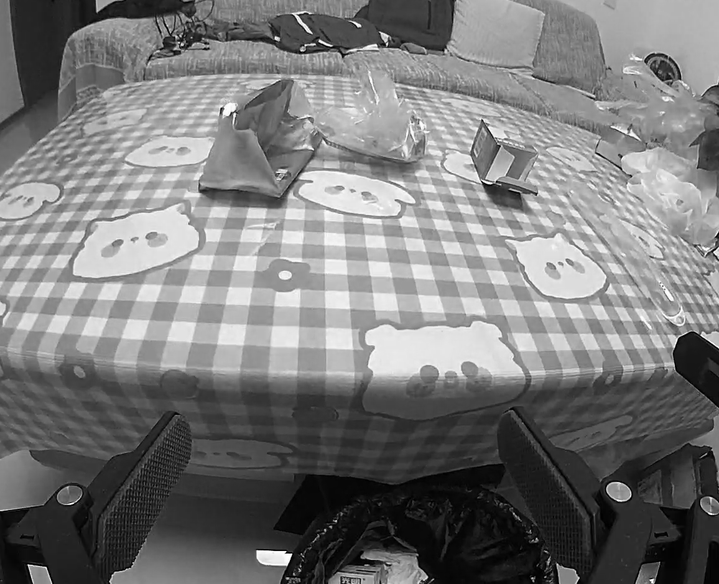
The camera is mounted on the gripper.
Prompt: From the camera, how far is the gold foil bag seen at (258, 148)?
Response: 26.7 centimetres

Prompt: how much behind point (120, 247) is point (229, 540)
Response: 24.0 centimetres

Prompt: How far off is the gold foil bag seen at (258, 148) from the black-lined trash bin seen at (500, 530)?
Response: 44.3 centimetres

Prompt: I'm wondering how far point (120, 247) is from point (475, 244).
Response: 27.4 centimetres

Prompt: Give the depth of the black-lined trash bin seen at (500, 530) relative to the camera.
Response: 34.2 centimetres

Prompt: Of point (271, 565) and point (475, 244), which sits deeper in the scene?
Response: point (271, 565)

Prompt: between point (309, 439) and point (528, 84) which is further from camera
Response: point (528, 84)

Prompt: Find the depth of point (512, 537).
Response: 33.0 centimetres

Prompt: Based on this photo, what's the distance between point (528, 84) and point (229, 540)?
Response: 164.1 centimetres

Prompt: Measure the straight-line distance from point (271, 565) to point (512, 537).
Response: 36.3 centimetres

